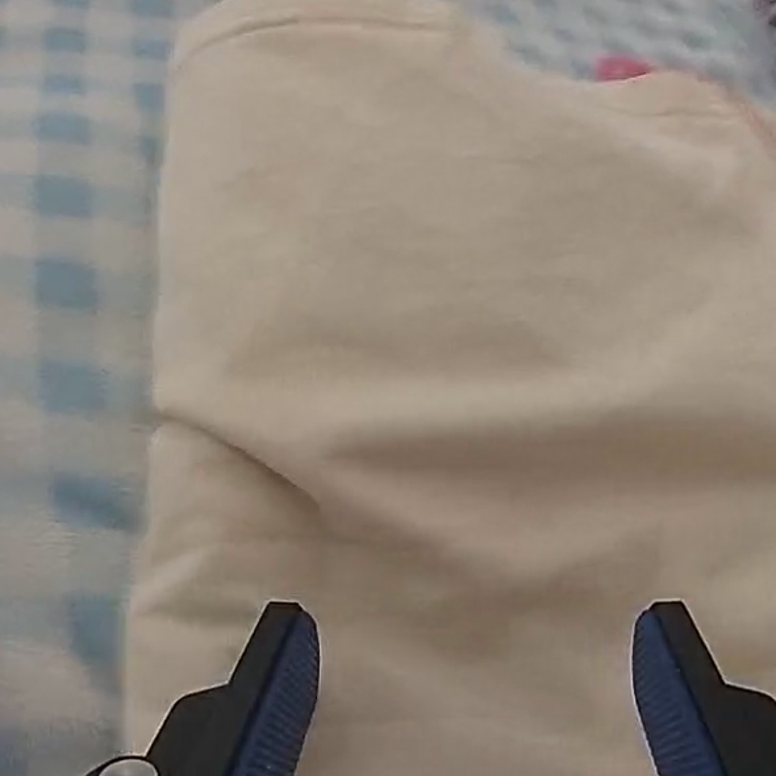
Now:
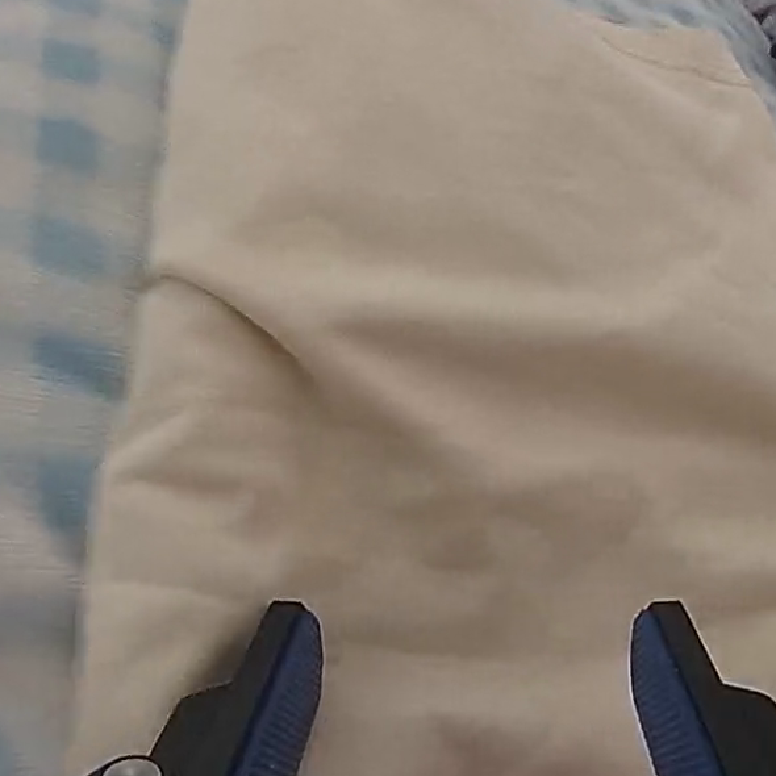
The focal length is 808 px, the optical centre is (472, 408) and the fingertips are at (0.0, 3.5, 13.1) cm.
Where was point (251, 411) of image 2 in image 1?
[261, 542]
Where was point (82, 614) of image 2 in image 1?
[117, 742]
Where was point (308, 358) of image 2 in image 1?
[312, 486]
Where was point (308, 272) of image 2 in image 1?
[305, 400]
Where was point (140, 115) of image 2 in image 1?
[134, 243]
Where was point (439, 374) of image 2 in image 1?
[446, 481]
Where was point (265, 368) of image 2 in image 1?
[271, 500]
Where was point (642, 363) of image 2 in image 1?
[655, 432]
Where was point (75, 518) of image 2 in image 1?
[105, 654]
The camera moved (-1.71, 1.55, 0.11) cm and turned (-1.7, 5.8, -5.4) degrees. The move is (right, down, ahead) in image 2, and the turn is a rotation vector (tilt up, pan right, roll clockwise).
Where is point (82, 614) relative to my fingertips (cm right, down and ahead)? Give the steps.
In image 1: (117, 742)
Lens distortion: too large to triangulate
Depth by eye ≈ 11.9 cm
Right of the camera ≈ -6.4 cm
Down from the camera ≈ 3.4 cm
Offset = (right, down, depth) − fingertips = (-6.4, 3.4, 11.9) − (0.0, 3.5, 13.1) = (-6.4, -0.1, -1.2) cm
Would closing now pinch that exact spot? no
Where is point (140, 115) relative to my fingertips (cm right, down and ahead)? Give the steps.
In image 1: (134, 243)
Lens distortion: too large to triangulate
Depth by eye ≈ 17.2 cm
Right of the camera ≈ -7.9 cm
Down from the camera ≈ -7.0 cm
Offset = (right, down, depth) − fingertips = (-7.9, -7.0, 17.2) − (0.0, 3.5, 13.1) = (-7.9, -10.5, 4.1) cm
Would closing now pinch that exact spot? no
